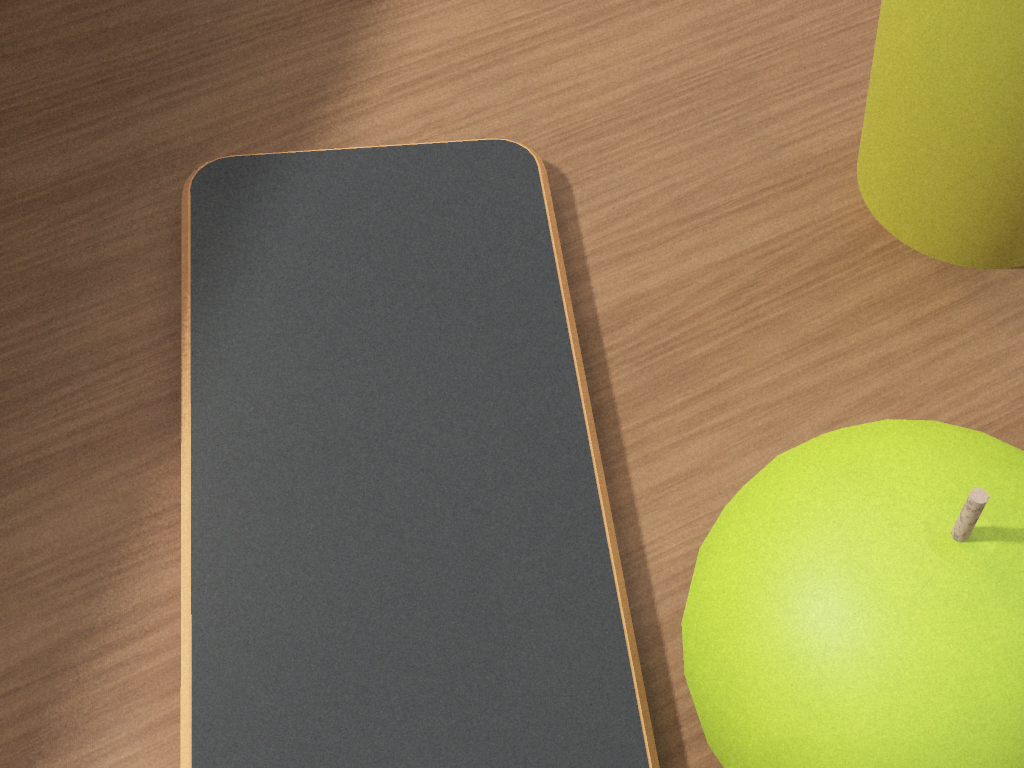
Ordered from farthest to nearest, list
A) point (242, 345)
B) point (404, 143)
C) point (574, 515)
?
point (404, 143) > point (242, 345) > point (574, 515)

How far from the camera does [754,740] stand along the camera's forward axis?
22.4 cm

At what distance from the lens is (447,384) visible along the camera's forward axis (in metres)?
0.300

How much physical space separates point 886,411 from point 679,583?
59 mm

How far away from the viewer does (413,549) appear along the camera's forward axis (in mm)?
278

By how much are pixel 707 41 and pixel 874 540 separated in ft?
0.613

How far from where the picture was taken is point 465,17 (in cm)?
37.6

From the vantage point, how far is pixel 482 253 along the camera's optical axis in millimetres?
320

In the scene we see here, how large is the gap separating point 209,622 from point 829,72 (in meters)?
0.198

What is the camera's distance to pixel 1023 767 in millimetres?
212

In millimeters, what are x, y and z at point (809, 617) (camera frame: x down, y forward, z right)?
(32, 217, 41)

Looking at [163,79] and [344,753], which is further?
[163,79]

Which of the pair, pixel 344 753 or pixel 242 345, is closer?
pixel 344 753

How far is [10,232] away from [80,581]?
0.088m

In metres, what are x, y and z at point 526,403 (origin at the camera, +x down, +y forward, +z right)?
(0.004, 0.298, 0.003)

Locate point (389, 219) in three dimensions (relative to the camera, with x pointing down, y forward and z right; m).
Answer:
(-0.034, 0.325, -0.026)

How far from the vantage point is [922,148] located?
31.3 cm

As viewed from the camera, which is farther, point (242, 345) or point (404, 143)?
point (404, 143)

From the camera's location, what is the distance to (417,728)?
25.8 centimetres

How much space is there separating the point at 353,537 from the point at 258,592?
0.020 metres

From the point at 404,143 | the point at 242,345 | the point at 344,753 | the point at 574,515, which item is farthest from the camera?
the point at 404,143

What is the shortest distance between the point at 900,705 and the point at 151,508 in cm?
14.6

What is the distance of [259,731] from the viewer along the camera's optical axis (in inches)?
10.10
